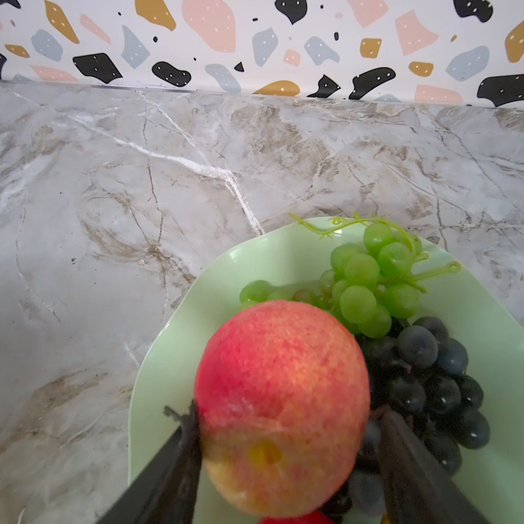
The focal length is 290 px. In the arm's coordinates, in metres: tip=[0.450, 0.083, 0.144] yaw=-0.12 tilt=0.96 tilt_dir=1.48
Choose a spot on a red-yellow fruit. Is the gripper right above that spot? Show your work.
Red-yellow fruit: pixel (278, 387)
Where the gripper would land: (293, 429)
Error right in the image ≈ -0.003 m
Error up in the image ≈ 0.010 m
Image right, in the arm's axes = (cos(yaw), sin(yaw)) = (cos(-0.12), sin(-0.12)) = (0.993, -0.120)
Image up, in the arm's axes = (-sin(yaw), cos(yaw)) = (0.120, 0.993)
Move = error right × image right + error up × image up = -0.003 × (0.993, -0.120) + 0.010 × (0.120, 0.993) = (-0.002, 0.010) m
New position = tip + move = (0.450, 0.083) + (-0.002, 0.010) = (0.448, 0.093) m
Distance to move = √((-0.002)² + 0.010²) = 0.010 m
Lined up (within 0.02 m)? 0.010 < 0.02, so yes
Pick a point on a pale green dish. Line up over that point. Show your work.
Pale green dish: pixel (515, 387)
Where the gripper would land: (293, 429)
Error right in the image ≈ 0.120 m
Error up in the image ≈ 0.021 m
Image right, in the arm's axes = (cos(yaw), sin(yaw)) = (cos(-0.12), sin(-0.12)) = (0.993, -0.120)
Image up, in the arm's axes = (-sin(yaw), cos(yaw)) = (0.120, 0.993)
Move = error right × image right + error up × image up = 0.120 × (0.993, -0.120) + 0.021 × (0.120, 0.993) = (0.122, 0.006) m
New position = tip + move = (0.450, 0.083) + (0.122, 0.006) = (0.572, 0.089) m
Distance to move = √(0.122² + 0.006²) = 0.122 m
Lined up before the move (within 0.02 m)? 0.122 ≥ 0.02, so no
